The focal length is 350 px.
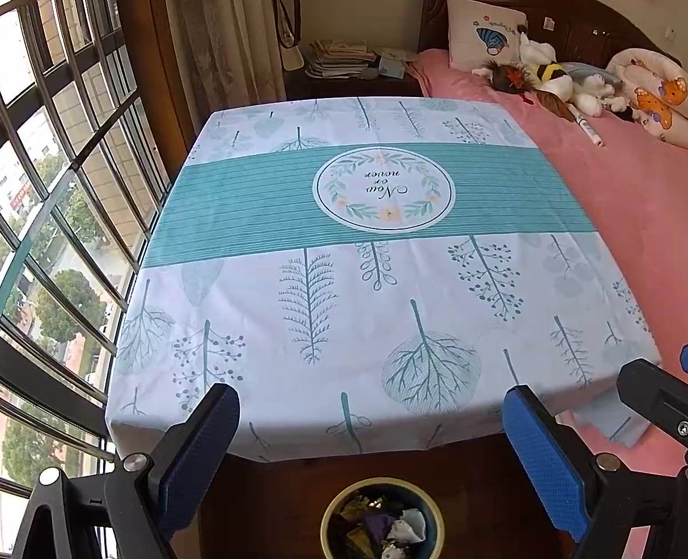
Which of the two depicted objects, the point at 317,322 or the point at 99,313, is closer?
the point at 317,322

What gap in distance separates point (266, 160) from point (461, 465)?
0.840m

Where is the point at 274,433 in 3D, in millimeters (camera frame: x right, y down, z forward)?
(-66, 142, 298)

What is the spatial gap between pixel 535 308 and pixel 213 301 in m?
0.364

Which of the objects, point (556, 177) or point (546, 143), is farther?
point (546, 143)

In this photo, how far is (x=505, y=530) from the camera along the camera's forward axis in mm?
654

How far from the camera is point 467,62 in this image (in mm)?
1161

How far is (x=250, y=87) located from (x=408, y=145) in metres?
0.783

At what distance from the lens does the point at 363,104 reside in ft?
2.211

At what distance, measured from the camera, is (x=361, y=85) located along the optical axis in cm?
123.0

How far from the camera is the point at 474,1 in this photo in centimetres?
106.4

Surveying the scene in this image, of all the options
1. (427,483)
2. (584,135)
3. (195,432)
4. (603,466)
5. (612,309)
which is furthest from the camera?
(584,135)

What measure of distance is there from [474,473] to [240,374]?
0.747 m

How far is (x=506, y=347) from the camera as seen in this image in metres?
0.326

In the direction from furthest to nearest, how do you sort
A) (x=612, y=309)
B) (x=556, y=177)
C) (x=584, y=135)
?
(x=584, y=135)
(x=556, y=177)
(x=612, y=309)

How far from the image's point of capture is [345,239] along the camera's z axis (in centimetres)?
42.3

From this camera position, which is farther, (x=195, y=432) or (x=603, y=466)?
(x=195, y=432)

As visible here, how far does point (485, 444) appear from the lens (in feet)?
2.666

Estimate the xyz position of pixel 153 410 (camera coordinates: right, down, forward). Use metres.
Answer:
(-0.197, 0.130, 0.301)

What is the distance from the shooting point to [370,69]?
122.4cm

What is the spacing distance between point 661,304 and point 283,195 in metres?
0.763

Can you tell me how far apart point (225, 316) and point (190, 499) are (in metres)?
0.302

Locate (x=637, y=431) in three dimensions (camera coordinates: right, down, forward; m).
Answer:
(0.436, 0.226, 0.347)
